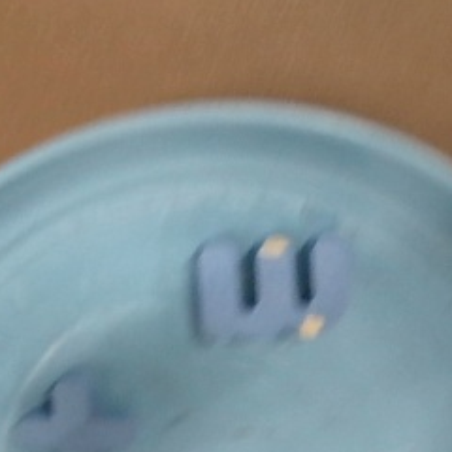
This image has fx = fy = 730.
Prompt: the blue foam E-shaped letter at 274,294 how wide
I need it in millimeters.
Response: About 25 millimeters

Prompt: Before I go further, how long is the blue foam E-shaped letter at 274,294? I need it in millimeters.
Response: About 38 millimeters

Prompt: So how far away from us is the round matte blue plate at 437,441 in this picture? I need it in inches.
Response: About 7.7 inches

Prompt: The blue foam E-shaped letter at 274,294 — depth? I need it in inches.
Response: About 7.0 inches

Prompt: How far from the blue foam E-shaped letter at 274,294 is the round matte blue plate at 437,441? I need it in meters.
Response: About 0.063 meters

